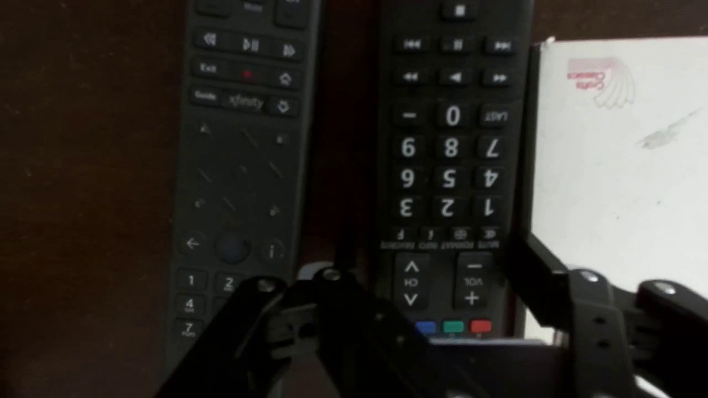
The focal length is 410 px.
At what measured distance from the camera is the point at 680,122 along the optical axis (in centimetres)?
15.8

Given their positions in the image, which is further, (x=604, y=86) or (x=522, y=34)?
(x=604, y=86)

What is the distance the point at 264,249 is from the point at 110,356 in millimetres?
96

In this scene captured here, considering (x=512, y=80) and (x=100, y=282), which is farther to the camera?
(x=100, y=282)

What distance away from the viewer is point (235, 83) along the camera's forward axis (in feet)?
0.442

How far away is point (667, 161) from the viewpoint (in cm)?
16.1

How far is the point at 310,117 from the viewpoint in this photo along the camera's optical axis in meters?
0.140

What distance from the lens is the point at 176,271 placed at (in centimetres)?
14.4

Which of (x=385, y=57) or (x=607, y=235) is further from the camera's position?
(x=607, y=235)

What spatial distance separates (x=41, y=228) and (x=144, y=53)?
0.268 feet

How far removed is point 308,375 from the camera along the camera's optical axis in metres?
0.183

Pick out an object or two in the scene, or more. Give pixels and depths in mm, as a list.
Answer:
- black remote control (453, 133): 136 mm
- dark grey remote control (238, 143): 138 mm

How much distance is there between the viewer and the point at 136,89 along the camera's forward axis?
5.94 inches

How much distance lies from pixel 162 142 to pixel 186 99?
0.099ft

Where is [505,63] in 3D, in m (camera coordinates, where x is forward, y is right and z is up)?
(0.132, 0.049, 0.045)

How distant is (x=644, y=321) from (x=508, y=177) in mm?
57

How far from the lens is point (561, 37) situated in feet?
0.502

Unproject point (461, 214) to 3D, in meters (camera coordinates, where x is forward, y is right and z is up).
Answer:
(0.143, 0.037, -0.005)
